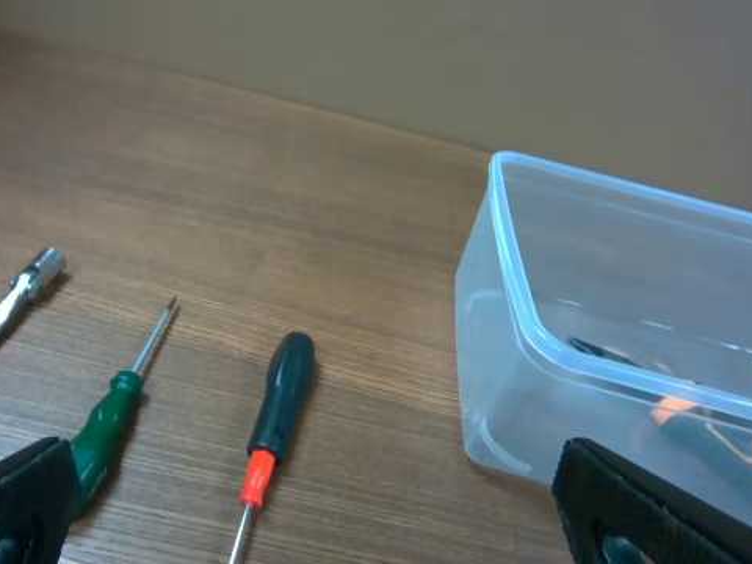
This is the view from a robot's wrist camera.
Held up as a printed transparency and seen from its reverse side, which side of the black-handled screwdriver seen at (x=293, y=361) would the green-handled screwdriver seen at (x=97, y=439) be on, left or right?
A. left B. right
B. right
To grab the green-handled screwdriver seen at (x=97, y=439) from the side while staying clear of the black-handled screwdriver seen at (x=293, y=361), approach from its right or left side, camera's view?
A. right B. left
B. left
